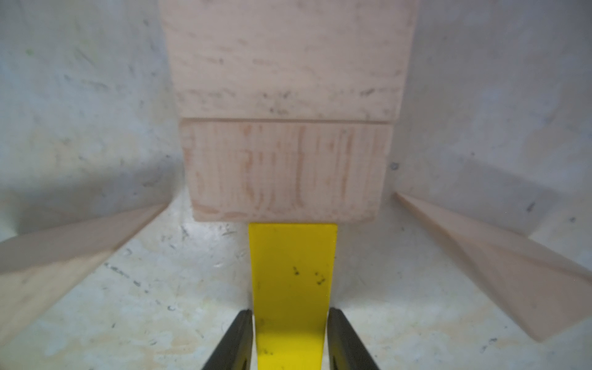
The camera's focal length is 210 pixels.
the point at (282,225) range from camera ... 6.8 centimetres
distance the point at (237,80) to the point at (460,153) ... 7.7 centimetres
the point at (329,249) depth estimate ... 7.0 centimetres
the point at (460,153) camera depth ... 7.3 centimetres
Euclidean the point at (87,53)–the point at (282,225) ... 7.5 centimetres
